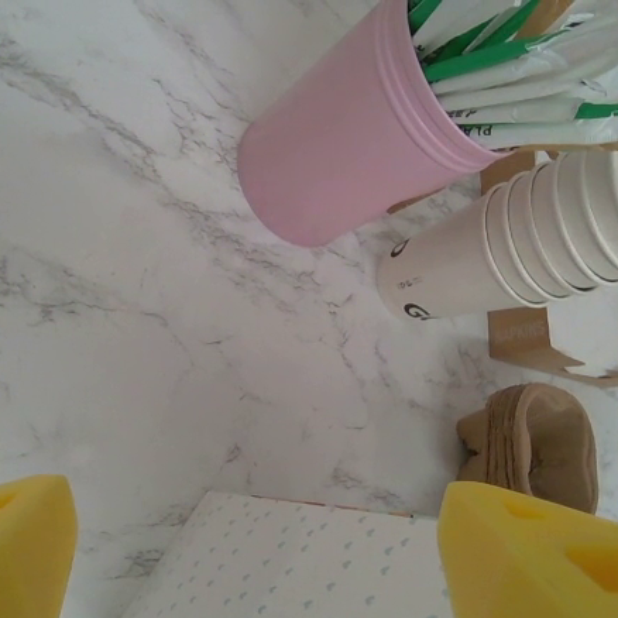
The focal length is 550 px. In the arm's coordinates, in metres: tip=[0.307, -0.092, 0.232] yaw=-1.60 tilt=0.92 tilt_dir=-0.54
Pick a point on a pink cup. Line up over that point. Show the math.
Pink cup: pixel (360, 140)
Going straight down, the gripper lands at: (19, 487)
Offset right in the picture: about 0.136 m
Offset up in the picture: about 0.189 m
Picture right, in the arm's axes = (cos(yaw), sin(yaw)) = (cos(-1.60), sin(-1.60)) = (-0.029, -1.000)
Picture up, in the arm's axes = (-sin(yaw), cos(yaw)) = (1.000, -0.029)
Move = offset right * picture right + offset up * picture up = 0.136 * (-0.029, -1.000) + 0.189 * (1.000, -0.029) = (0.185, -0.141) m
New position = tip + move = (0.307, -0.092) + (0.185, -0.141) = (0.492, -0.233) m
Distance to move = sqrt(0.185^2 + (-0.141)^2) = 0.233 m
Already lined up (within 0.02 m)? 0.233 >= 0.02, so no
